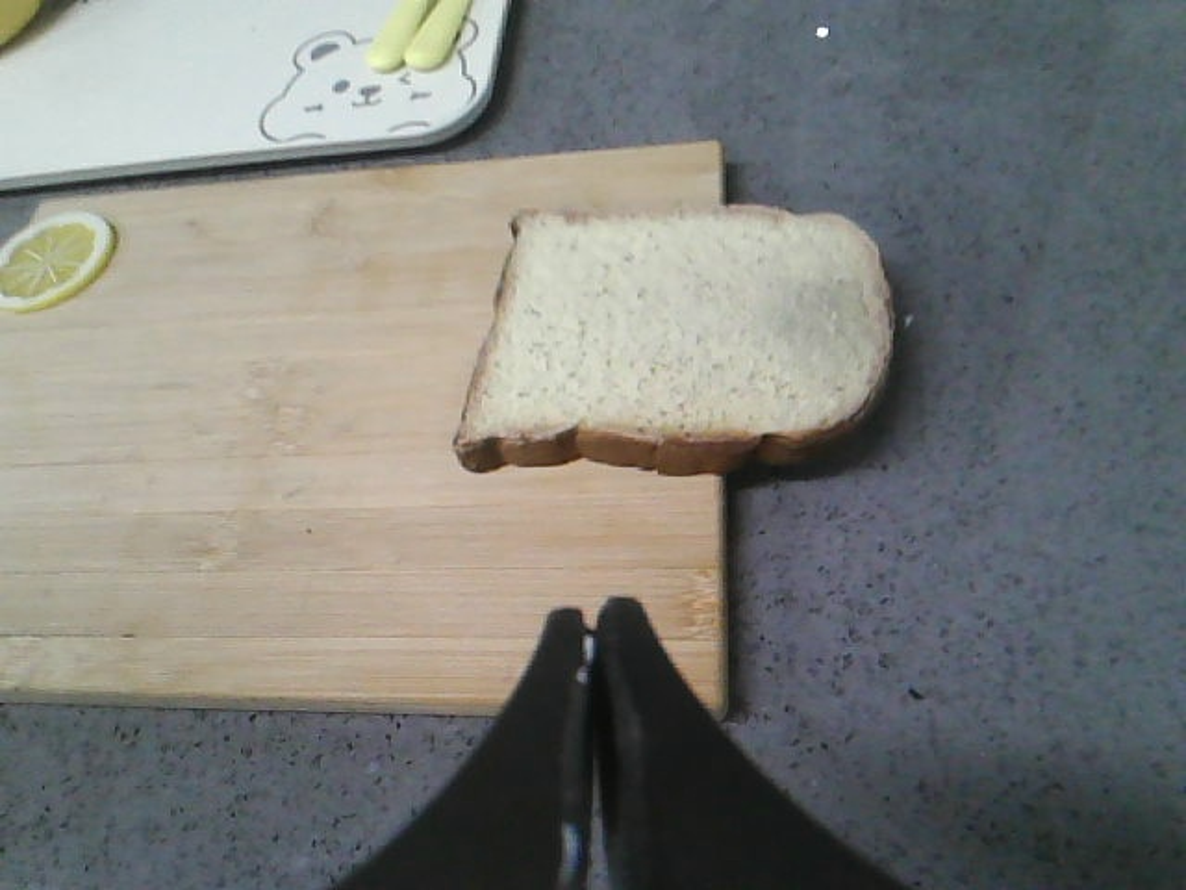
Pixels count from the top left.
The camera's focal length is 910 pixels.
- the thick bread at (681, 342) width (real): 0.135 m
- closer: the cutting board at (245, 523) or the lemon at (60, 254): the cutting board
